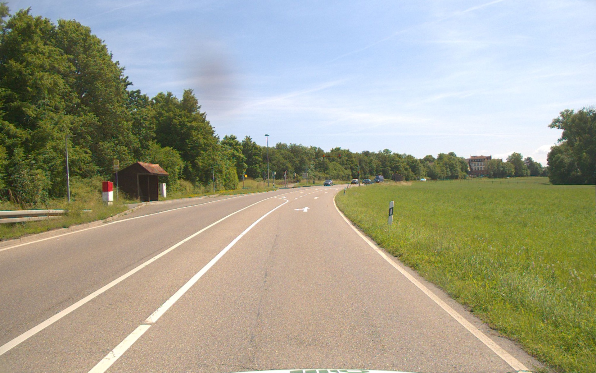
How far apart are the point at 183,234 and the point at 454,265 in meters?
8.79

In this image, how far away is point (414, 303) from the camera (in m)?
6.38

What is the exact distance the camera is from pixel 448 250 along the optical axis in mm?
9517

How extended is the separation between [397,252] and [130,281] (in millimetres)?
5775

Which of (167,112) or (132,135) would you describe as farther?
(167,112)

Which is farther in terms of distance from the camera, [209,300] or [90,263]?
[90,263]

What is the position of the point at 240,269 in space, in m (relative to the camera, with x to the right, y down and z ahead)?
(-1.13, 1.46, 8.97)

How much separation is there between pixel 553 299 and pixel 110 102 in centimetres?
3871

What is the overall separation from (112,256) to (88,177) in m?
28.6

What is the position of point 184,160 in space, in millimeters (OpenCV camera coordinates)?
(-14445, -2648, 61163)

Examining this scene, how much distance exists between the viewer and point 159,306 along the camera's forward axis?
624 cm

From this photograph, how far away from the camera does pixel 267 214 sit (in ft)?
79.3

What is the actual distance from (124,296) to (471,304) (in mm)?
4478

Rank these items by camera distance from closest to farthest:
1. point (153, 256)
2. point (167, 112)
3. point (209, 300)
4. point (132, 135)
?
point (209, 300) < point (153, 256) < point (132, 135) < point (167, 112)

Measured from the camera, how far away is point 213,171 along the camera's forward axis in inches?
2728

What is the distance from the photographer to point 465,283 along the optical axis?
23.0ft

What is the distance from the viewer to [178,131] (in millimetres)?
61424

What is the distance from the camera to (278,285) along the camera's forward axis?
745 cm

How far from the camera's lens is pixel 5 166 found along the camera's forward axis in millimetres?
24696

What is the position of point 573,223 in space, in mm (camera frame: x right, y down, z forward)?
(8790, 1231, 16298)

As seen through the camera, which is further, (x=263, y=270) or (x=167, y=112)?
(x=167, y=112)

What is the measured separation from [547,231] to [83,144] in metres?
31.9

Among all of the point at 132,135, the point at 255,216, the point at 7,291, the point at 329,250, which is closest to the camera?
the point at 7,291
